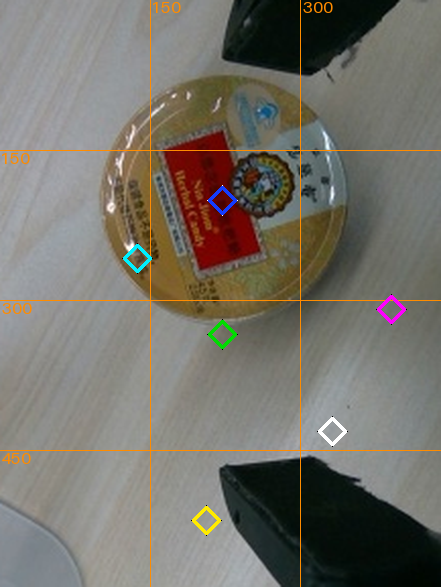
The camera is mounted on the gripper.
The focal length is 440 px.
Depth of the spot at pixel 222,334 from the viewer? 14.7 cm.
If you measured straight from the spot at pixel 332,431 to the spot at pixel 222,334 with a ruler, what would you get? 4.8 cm.
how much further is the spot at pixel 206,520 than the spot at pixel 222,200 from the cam 2.0 cm.
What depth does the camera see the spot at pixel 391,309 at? 14.5 cm.
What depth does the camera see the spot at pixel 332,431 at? 14.4 cm.
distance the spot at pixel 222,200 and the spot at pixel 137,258 2.9 cm.
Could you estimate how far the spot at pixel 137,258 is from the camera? 12.5 cm.
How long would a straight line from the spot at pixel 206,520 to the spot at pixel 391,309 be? 9.3 cm.
